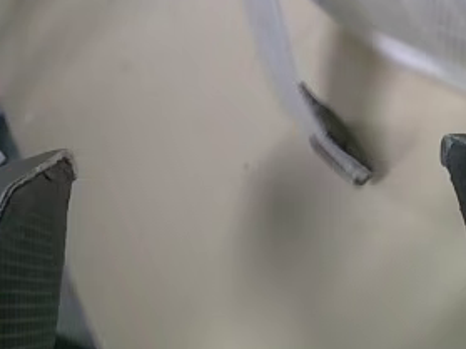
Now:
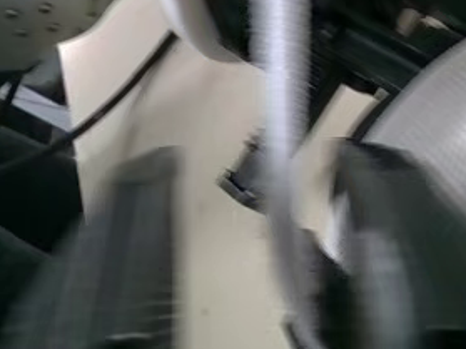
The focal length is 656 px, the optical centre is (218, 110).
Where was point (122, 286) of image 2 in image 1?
on the gripper
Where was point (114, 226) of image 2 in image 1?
on the gripper
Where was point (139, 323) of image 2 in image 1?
on the gripper
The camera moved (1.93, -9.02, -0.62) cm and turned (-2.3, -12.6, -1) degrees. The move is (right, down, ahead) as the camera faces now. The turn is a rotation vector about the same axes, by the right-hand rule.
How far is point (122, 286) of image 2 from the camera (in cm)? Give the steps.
Same point in image 1: it moves with the camera, so can't triangulate
Depth by eye ≈ 6.8 cm
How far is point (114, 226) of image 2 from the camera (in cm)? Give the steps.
Same point in image 1: it moves with the camera, so can't triangulate
Depth by eye ≈ 7.7 cm
